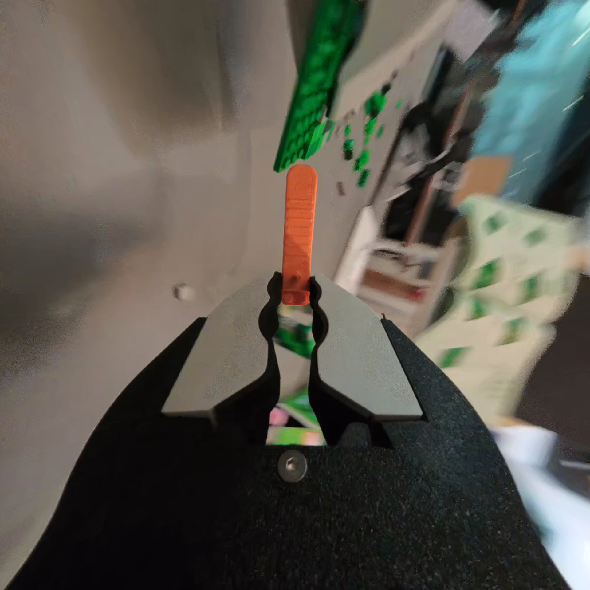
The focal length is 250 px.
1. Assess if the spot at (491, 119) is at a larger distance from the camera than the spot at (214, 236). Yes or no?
Yes
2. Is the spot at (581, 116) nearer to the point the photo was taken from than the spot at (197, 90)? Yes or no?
No
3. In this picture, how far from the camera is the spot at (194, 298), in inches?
From the viewpoint of this photo, the spot at (194, 298) is 6.6 inches away.
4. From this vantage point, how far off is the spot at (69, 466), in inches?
Relative to the camera, the spot at (69, 466) sits at a depth of 5.2 inches.
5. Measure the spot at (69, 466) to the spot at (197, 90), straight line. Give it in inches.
Between the spot at (69, 466) and the spot at (197, 90), the distance is 8.0 inches.
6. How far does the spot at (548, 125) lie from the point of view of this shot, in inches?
Along the camera's viewing axis, the spot at (548, 125) is 133.7 inches out.
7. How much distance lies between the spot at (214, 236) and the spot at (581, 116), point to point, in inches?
The spot at (214, 236) and the spot at (581, 116) are 214.2 inches apart.
